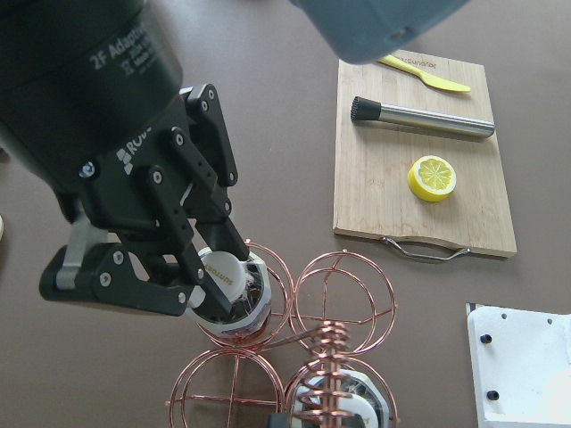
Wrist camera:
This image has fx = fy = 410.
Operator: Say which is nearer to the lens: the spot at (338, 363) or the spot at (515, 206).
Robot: Looks like the spot at (338, 363).
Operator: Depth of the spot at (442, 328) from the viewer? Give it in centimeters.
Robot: Close to 48.6 cm.
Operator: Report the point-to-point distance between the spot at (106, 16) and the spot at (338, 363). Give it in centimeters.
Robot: Roughly 26.8 cm.
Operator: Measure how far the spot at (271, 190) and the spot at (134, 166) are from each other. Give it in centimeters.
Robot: Around 34.2 cm.
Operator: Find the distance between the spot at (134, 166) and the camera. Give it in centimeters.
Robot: Roughly 19.3 cm.
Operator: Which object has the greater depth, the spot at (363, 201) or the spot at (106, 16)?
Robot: The spot at (363, 201).
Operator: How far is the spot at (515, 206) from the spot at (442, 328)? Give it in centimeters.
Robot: Best guess: 22.0 cm.
